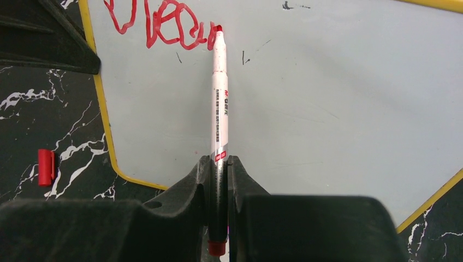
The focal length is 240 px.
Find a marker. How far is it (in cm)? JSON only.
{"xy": [219, 137], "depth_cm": 13.0}
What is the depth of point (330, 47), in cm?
14.3
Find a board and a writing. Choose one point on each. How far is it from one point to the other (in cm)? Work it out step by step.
Board: pixel (346, 66), depth ≈ 14.8 cm
Writing: pixel (155, 20), depth ≈ 14.9 cm
Gap in the image plane ≈ 12.4 cm
Depth gap = 14.9 - 14.8 = 0.1 cm
Distance = √(gap in the image plane² + depth gap²) = √(12.4² + 0.1²) = 12.4 cm
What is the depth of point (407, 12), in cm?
12.7
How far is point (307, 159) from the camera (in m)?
0.198
